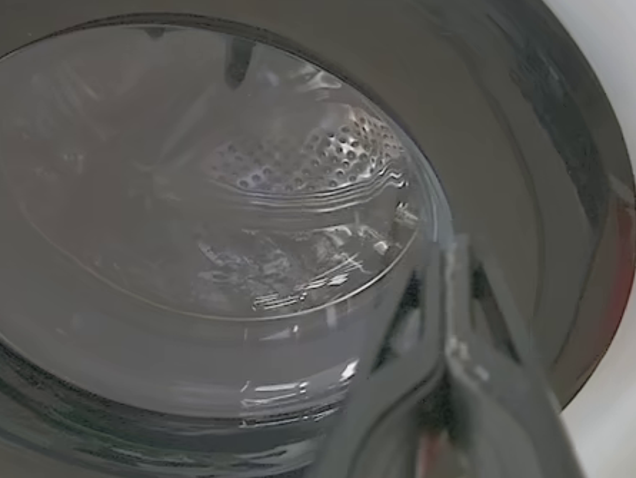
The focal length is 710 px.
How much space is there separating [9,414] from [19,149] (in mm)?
182

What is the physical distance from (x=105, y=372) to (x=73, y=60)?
0.215m

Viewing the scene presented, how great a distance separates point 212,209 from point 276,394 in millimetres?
134

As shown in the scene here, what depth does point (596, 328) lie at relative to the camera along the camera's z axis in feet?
1.198

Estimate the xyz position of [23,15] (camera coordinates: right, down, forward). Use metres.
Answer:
(-0.121, -0.093, 0.301)

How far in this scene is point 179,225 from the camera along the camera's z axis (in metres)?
0.447

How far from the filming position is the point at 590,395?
45.8 cm

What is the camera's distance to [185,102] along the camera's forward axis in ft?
1.289

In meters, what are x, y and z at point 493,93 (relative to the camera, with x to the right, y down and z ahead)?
(0.075, -0.061, 0.286)

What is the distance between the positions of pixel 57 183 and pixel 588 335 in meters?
0.310

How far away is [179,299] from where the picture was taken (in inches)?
18.94

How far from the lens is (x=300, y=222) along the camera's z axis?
17.32 inches

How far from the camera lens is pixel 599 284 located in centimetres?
34.5

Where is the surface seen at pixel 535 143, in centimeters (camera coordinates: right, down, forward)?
(9.7, -4.1, 29.8)

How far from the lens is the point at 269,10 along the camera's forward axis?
0.278 metres

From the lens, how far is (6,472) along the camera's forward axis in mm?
510

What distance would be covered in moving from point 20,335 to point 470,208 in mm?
302

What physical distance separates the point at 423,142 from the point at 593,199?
0.085 meters
